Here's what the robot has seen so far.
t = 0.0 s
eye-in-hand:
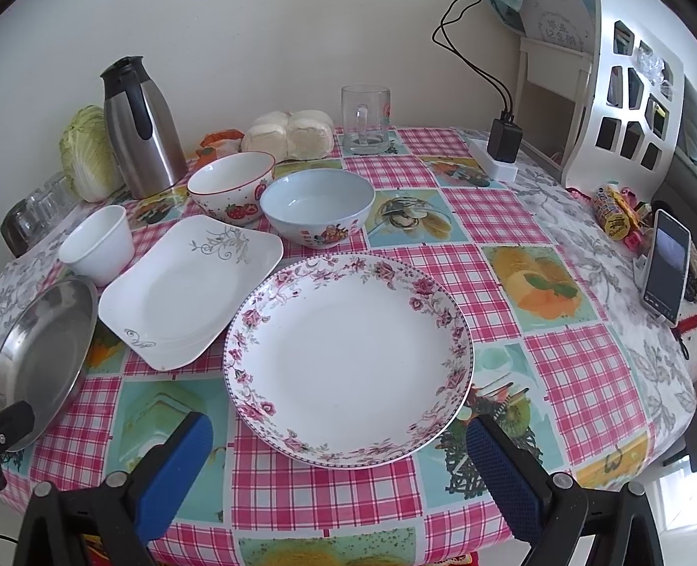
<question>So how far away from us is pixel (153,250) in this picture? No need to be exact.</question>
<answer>0.30 metres.</answer>
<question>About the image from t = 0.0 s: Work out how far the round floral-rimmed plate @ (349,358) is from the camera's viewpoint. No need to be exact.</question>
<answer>0.23 metres.</answer>
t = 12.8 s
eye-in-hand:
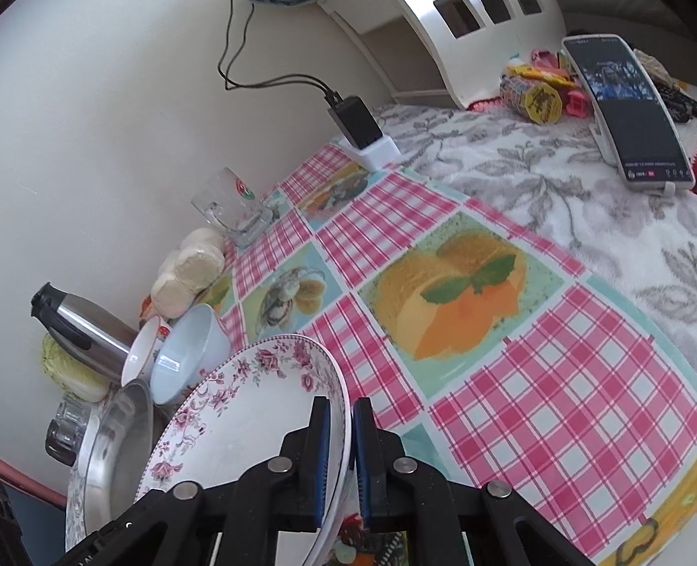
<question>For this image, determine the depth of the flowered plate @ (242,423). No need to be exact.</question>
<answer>0.18 metres.</answer>
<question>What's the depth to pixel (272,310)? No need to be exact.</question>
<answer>0.31 metres.</answer>
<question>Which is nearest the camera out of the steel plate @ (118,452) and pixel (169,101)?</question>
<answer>The steel plate @ (118,452).</answer>
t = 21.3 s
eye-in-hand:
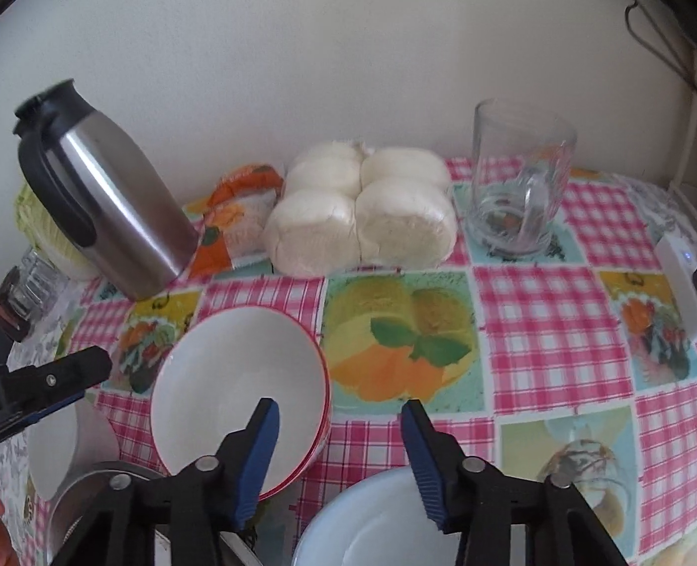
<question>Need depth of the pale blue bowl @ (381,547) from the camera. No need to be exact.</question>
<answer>0.11 metres.</answer>
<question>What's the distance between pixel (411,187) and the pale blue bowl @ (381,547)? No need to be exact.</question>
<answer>0.22 metres.</answer>
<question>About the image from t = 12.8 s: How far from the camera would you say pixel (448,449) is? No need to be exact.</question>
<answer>0.14 metres.</answer>
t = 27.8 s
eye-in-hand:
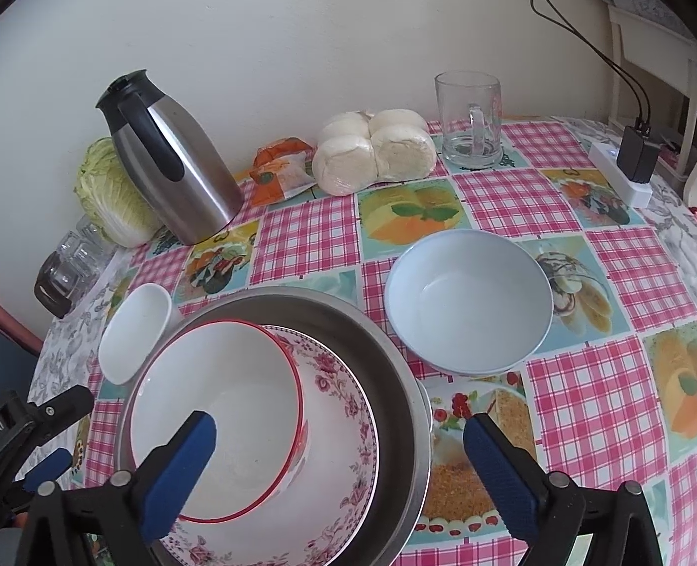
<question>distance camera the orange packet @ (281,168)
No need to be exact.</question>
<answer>0.39 metres.</answer>
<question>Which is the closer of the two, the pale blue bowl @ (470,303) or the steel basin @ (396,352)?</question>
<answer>The steel basin.</answer>
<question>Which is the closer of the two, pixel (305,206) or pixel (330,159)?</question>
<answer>Pixel (330,159).</answer>
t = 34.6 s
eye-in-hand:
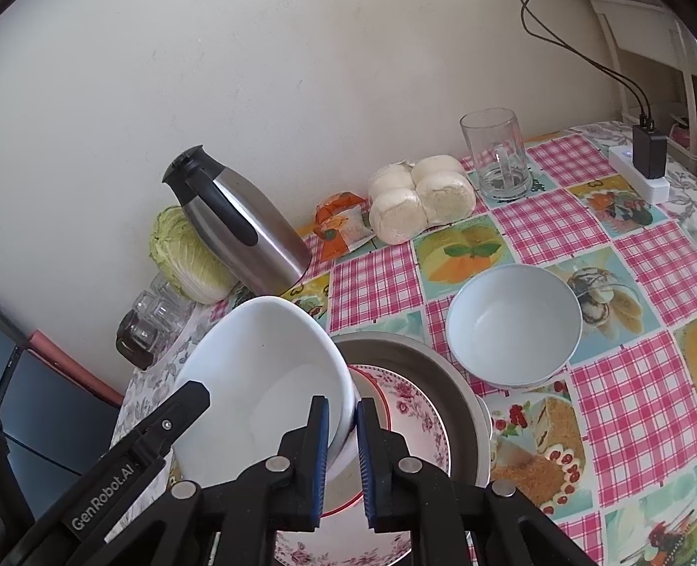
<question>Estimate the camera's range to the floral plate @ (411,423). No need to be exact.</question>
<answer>0.22 metres.</answer>
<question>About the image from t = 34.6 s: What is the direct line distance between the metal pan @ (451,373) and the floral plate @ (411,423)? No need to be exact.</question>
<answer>0.05 metres.</answer>
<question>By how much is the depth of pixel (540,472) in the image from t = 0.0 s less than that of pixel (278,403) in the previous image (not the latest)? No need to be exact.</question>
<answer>0.14 metres.</answer>
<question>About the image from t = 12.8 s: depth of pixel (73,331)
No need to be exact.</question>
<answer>0.37 metres.</answer>
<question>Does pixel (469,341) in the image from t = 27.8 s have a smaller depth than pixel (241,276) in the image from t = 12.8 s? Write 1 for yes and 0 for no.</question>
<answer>1</answer>
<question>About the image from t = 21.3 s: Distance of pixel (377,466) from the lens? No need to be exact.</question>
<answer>0.16 metres.</answer>
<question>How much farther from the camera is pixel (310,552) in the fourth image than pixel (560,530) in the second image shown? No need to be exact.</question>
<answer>0.05 metres.</answer>
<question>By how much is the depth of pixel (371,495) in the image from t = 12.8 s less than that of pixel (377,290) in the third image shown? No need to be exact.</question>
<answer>0.18 metres.</answer>
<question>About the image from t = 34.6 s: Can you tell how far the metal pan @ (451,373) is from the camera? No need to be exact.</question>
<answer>0.21 metres.</answer>
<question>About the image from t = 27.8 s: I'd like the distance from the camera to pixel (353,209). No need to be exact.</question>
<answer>0.35 metres.</answer>
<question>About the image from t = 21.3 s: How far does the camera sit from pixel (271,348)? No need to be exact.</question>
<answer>0.18 metres.</answer>
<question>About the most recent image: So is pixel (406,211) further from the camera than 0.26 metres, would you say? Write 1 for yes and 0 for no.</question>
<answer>1</answer>
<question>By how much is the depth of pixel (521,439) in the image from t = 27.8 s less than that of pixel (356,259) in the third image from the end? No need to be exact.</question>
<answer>0.07 metres.</answer>
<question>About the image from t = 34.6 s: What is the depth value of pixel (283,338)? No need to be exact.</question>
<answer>0.17 metres.</answer>
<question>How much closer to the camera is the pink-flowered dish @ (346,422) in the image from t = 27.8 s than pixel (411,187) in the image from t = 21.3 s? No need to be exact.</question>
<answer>0.03 metres.</answer>
